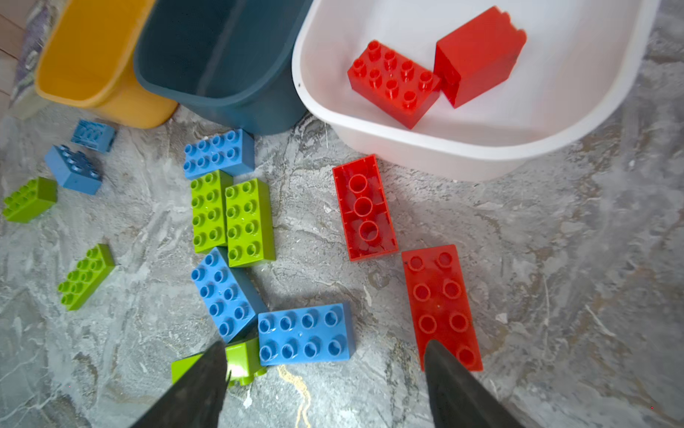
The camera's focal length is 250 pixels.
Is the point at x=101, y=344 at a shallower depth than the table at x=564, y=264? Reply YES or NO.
NO
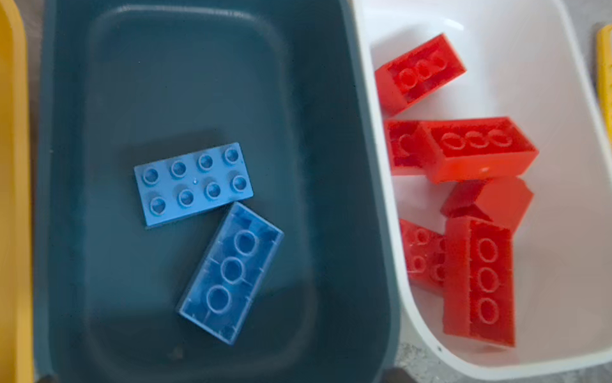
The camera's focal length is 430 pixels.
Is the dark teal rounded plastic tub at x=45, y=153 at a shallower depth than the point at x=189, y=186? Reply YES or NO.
YES
